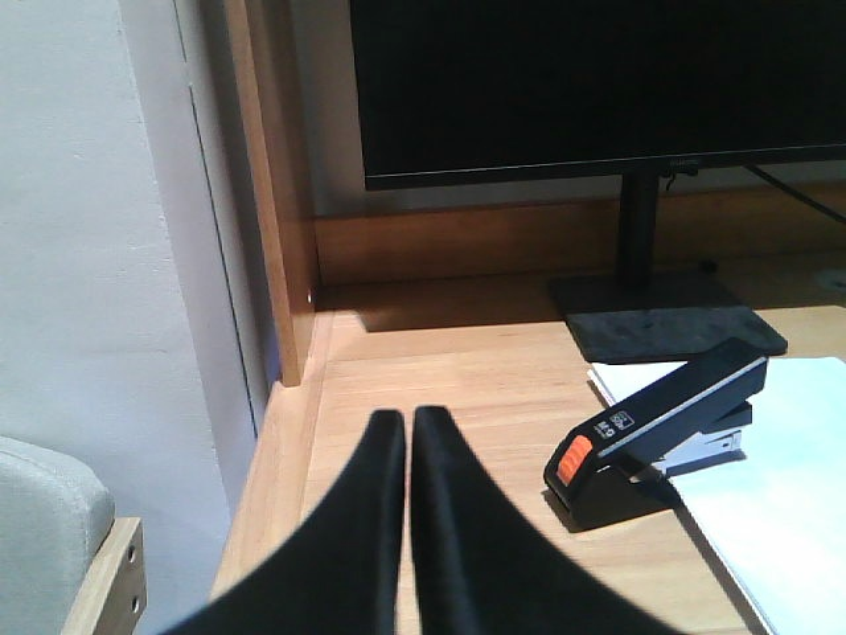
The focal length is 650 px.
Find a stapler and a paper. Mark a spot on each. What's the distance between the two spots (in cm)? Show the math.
Stapler: at (610, 472), depth ≈ 39.1 cm
Paper: at (768, 509), depth ≈ 39.3 cm
Gap in the image plane ≈ 9.8 cm
Depth gap = 39.3 - 39.1 = 0.2 cm
Distance = sqrt(gap in the image plane^2 + depth gap^2) = sqrt(9.8^2 + 0.2^2) = 9.8 cm
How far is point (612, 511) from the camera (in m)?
0.391
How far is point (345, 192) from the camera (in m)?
0.758
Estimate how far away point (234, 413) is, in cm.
64.3
